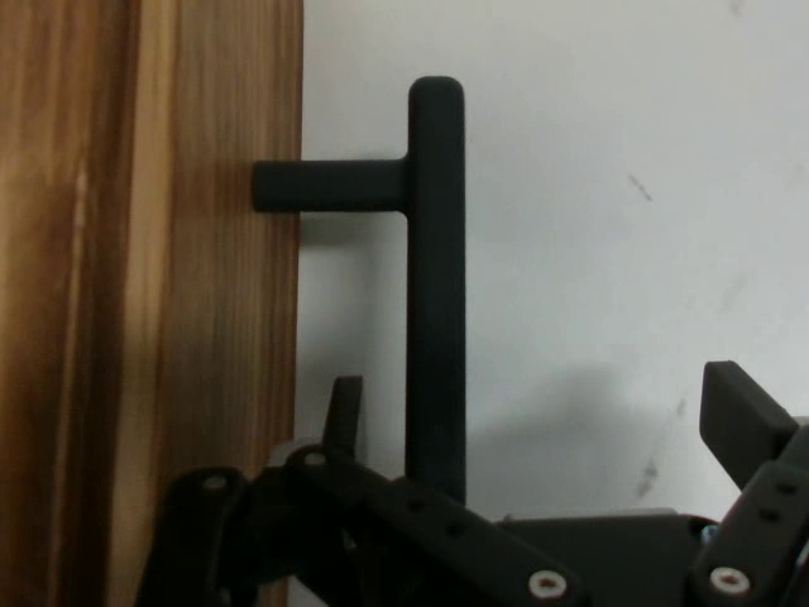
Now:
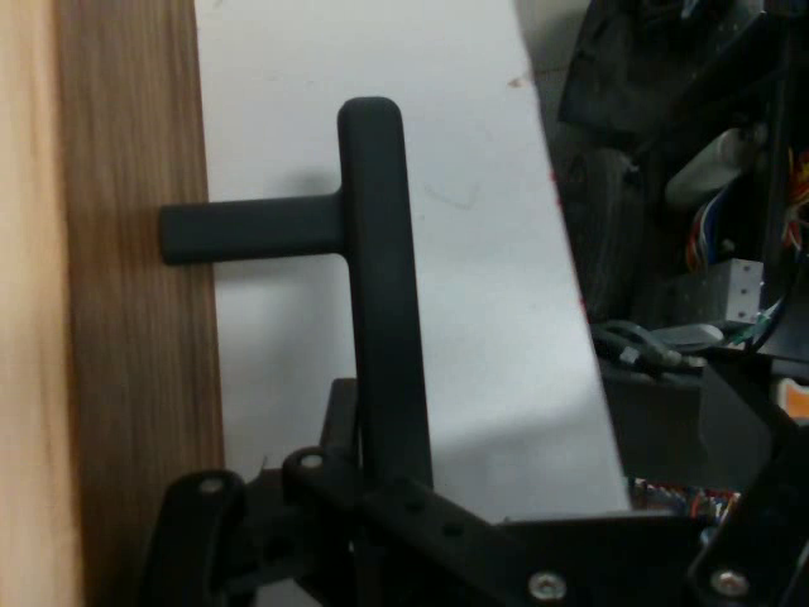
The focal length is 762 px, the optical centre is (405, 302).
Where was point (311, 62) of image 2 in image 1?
out of view
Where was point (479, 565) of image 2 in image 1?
on the gripper
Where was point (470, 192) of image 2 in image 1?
out of view
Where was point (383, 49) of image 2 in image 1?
out of view
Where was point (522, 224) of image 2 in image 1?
out of view
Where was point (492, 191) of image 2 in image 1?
out of view
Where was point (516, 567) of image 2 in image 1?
on the gripper
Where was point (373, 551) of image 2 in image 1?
on the gripper
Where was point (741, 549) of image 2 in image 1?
on the gripper
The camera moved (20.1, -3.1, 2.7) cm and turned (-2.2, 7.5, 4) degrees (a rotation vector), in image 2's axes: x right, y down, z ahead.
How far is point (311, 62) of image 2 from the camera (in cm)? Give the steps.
In image 1: out of view, so can't triangulate
Estimated depth ≈ 23.7 cm
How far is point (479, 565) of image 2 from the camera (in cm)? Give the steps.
In image 1: it moves with the camera, so can't triangulate
Estimated depth ≈ 9.9 cm
